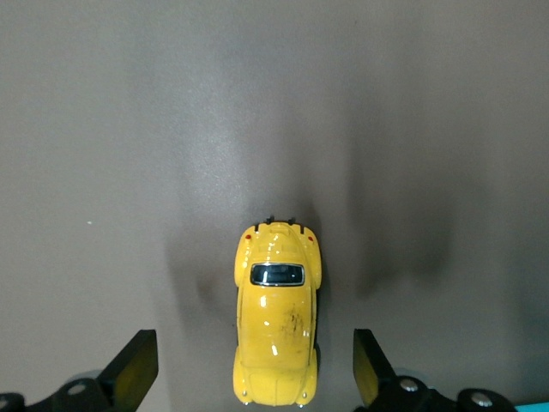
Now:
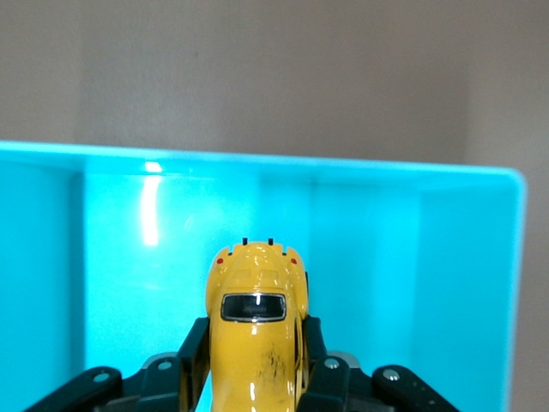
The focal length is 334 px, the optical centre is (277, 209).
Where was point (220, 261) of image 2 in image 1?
moved
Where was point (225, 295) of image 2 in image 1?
moved
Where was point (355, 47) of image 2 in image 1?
[537, 227]
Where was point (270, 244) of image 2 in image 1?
moved
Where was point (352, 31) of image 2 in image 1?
[529, 204]
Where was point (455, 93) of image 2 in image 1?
out of view
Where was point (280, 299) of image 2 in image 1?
moved
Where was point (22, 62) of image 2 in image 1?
[98, 353]
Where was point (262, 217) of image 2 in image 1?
out of view
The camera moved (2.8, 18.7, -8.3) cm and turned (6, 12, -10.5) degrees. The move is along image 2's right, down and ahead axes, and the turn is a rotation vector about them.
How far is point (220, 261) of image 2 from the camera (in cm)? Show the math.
Same point in image 1: it moved, so can't triangulate
Estimated depth ≈ 14.6 cm
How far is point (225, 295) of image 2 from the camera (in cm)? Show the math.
Same point in image 1: it moved, so can't triangulate
Estimated depth ≈ 13.1 cm
